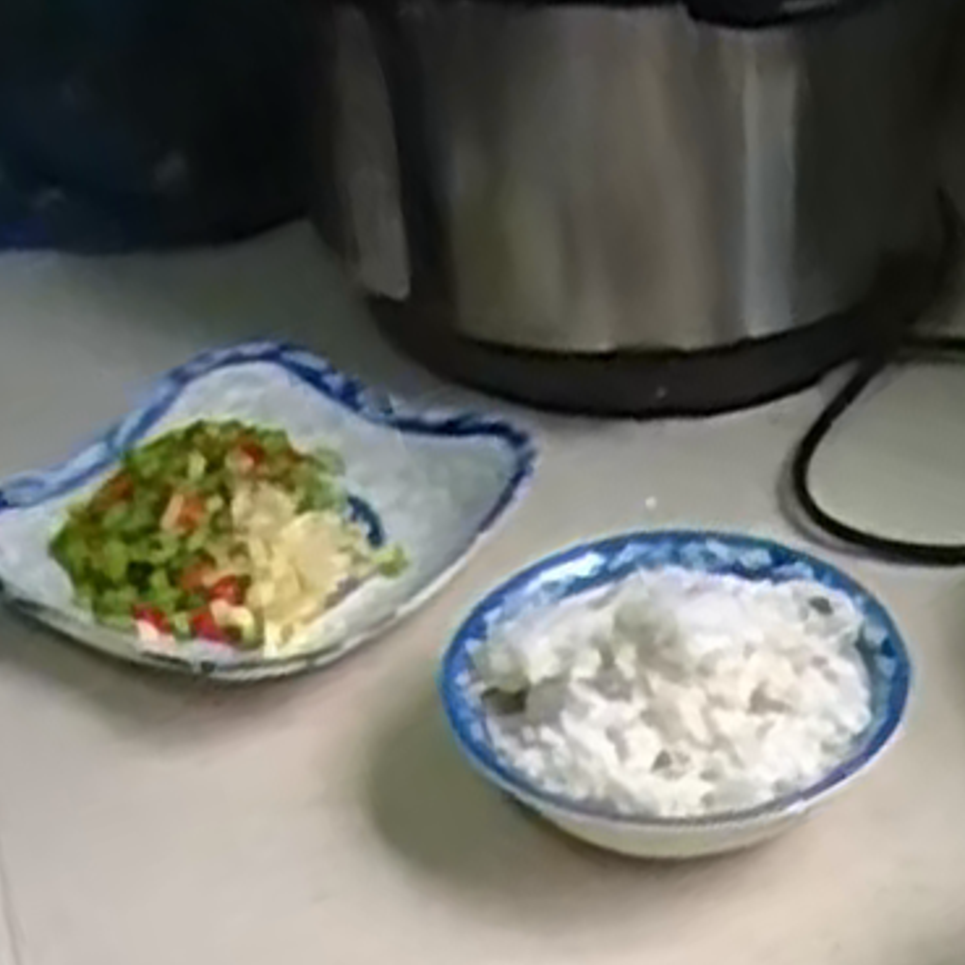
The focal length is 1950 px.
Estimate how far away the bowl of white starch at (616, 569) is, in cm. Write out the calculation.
Edge pixels: (436, 685), (912, 685)
Physical span ~ 15.9 cm
Apparent span = 912 - 436 = 476 px
Depth = focal length * physical span / apparent span = 1950 * 15.9 / 476 = 65.1 cm
